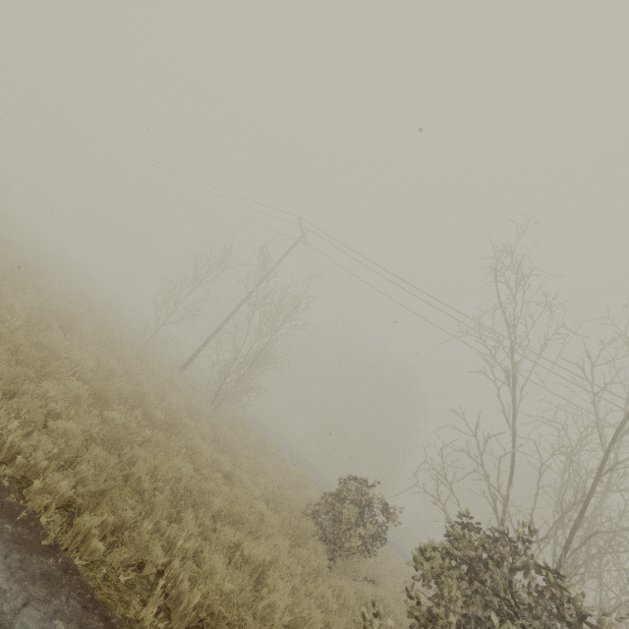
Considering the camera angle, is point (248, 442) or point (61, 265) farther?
point (61, 265)

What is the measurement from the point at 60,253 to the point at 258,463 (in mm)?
28774

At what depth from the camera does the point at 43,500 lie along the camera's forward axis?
12.8 ft

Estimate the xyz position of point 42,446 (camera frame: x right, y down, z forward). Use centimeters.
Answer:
(-382, 186, 443)

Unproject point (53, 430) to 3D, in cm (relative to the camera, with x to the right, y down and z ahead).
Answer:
(-426, 190, 514)

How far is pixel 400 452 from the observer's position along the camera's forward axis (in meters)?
29.2

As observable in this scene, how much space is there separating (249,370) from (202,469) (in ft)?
27.4

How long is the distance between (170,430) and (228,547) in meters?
3.91

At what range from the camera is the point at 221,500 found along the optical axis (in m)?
6.79

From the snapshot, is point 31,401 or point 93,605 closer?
point 93,605

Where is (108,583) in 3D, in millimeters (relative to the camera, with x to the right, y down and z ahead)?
(-2426, 3167, 3705)

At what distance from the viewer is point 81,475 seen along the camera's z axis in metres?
4.54

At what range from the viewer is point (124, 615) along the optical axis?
11.5 feet

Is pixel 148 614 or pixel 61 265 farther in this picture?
pixel 61 265

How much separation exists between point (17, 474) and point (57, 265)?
2137cm

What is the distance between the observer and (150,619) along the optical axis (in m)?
3.60

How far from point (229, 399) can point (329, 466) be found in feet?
73.9

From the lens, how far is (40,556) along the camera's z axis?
3.44 metres

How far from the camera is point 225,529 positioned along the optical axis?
5.75m

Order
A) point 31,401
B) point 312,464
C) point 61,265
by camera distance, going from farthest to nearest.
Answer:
1. point 312,464
2. point 61,265
3. point 31,401

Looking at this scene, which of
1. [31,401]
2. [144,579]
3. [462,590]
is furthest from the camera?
[462,590]
